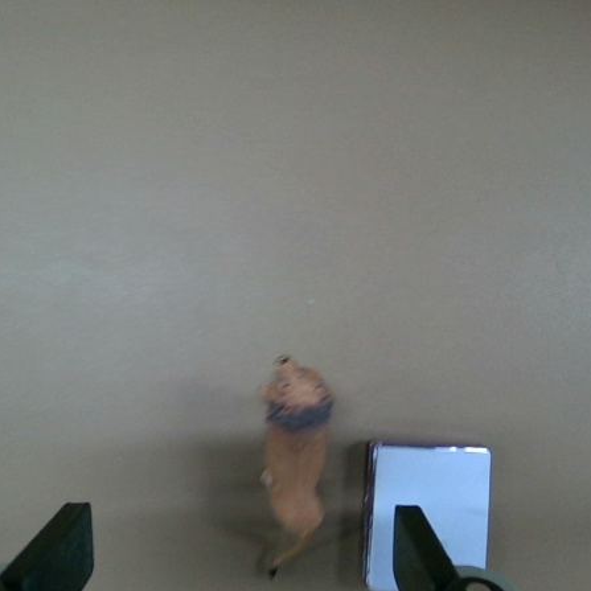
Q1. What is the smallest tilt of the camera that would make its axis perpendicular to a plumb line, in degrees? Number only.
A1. 79

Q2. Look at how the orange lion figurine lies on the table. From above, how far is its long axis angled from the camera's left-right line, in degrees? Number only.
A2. 89

